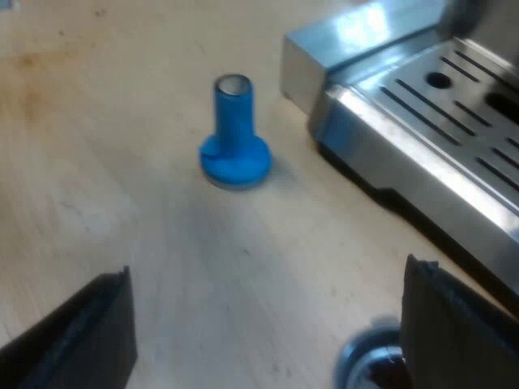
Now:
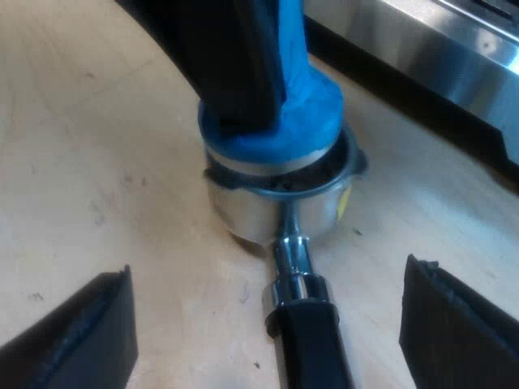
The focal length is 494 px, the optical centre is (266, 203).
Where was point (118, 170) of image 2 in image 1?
[263, 351]
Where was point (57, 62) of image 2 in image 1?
[217, 232]
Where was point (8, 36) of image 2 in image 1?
[179, 200]
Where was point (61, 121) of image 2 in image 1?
[219, 294]
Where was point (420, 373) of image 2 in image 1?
on the gripper
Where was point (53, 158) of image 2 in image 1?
[211, 332]
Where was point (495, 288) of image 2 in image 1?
out of view
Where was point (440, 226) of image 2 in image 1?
out of view
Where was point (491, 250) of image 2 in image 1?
out of view
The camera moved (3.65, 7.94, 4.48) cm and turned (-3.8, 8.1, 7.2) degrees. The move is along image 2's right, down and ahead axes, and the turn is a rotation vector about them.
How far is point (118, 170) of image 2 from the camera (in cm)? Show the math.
Same point in image 1: (263, 351)
Lens distortion: small
Without the rotation = (263, 351) rotated by (3.8, -8.1, -7.2) degrees = (210, 321)
Shift in y = 321 - 170 = 151 px
Pixels from centre = 321 - 203 = 118 px
Depth = (focal length * move down - pixels from centre * move ahead) / shift = (494 * 7.94 - 118 * 4.48) / 151 = (3922.36 - 528.64) / 151 = 3393.72 / 151 = 22.5 cm
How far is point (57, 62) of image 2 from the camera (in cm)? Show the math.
Same point in image 1: (217, 232)
Lens distortion: small
Without the rotation = (217, 232) rotated by (3.8, -8.1, -7.2) degrees = (147, 210)
Shift in y = 210 - 62 = 148 px
Pixels from centre = 210 - 203 = 7 px
Depth = (focal length * move down - pixels from centre * move ahead) / shift = (494 * 7.94 - 7 * 4.48) / 148 = (3922.36 - 31.36) / 148 = 3891 / 148 = 26.3 cm
